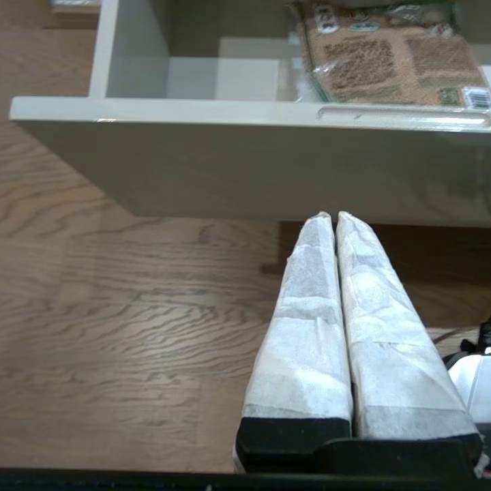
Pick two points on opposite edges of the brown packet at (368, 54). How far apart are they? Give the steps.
Actual size: about 19.0 cm
Opposite edges: (303, 55), (473, 54)
Size in the image = sqrt((473 - 303)^2 + (55 - 54)^2) = 170 px
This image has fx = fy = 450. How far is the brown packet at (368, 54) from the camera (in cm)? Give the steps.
Depth = focal length * actual size / size in the image = 450 * 19.0 / 170 = 50.3 cm
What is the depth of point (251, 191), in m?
0.449
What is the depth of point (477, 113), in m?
0.321
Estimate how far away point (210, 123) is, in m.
0.321
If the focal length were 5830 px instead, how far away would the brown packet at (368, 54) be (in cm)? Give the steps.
Depth = focal length * actual size / size in the image = 5830 * 19.0 / 170 = 651.6 cm
